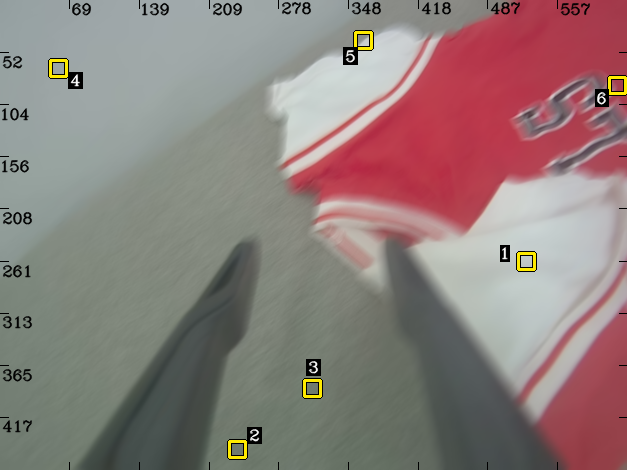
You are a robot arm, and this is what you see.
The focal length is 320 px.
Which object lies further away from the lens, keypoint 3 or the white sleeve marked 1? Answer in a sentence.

For keypoint 3 versus the white sleeve marked 1, the deeper object is keypoint 3.

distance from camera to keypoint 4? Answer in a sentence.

The depth of keypoint 4 is 14.0 inches.

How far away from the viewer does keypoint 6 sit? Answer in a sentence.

The distance from the camera to keypoint 6 comes out to 7.7 inches.

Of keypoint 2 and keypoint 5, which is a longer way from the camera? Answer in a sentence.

Depth comparison of keypoint 2 and keypoint 5: the farther is keypoint 5.

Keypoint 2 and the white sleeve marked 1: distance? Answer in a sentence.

The distance of keypoint 2 from the white sleeve marked 1 is about 7.2 inches.

